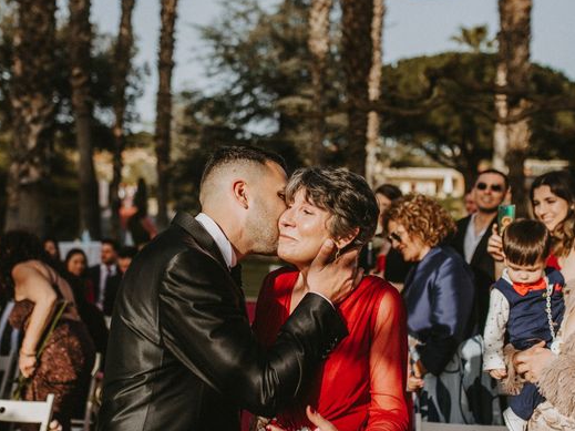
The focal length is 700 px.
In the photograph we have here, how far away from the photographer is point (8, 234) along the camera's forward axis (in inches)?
189

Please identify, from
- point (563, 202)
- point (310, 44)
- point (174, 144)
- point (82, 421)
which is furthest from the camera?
point (174, 144)

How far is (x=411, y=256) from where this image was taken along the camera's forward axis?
14.7 feet

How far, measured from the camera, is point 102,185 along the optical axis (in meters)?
51.7

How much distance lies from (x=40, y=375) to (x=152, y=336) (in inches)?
116

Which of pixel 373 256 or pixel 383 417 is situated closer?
pixel 383 417

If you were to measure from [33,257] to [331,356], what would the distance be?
3183mm

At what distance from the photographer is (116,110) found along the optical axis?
1716 cm

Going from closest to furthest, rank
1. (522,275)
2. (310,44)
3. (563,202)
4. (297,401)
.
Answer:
(297,401) → (522,275) → (563,202) → (310,44)

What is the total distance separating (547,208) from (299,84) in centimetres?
2485

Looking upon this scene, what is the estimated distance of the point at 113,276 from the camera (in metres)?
8.25

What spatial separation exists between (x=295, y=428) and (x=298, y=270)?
56 cm

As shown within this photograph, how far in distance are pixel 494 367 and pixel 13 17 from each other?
24.4 meters

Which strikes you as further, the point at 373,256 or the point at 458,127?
the point at 458,127

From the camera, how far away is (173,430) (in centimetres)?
201

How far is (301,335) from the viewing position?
76.9 inches

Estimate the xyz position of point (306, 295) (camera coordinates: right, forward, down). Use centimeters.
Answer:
(5, 205, 23)

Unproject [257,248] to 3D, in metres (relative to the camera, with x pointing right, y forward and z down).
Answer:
(-0.10, 2.27, 0.11)

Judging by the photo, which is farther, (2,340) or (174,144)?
(174,144)

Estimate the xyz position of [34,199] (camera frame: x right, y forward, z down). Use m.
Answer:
(-3.18, 8.76, -0.19)

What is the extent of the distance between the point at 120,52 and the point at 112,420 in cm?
1603

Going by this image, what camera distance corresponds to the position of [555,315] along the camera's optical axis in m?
3.68

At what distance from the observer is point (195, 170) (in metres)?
28.7
